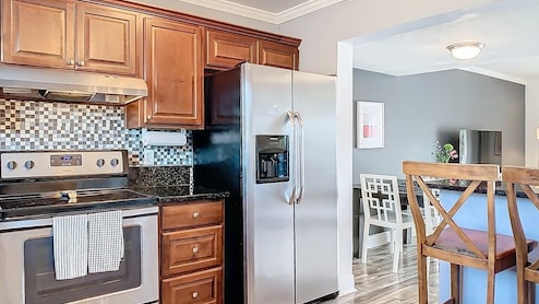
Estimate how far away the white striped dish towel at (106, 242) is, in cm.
231.2
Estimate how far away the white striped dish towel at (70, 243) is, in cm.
219.9
